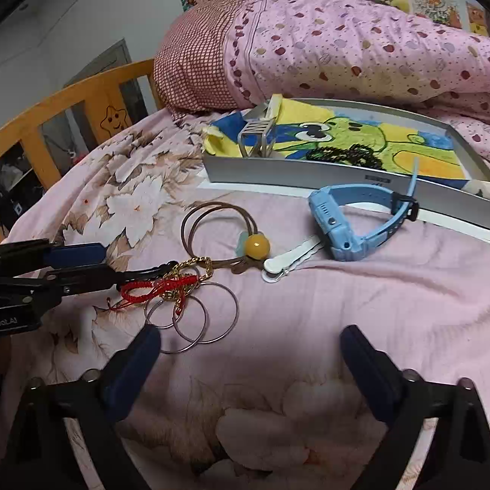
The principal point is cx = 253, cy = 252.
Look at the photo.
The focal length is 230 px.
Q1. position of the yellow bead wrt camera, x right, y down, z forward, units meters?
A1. (0.005, -0.010, 0.153)

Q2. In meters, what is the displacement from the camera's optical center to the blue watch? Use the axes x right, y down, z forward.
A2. (0.062, -0.010, 0.135)

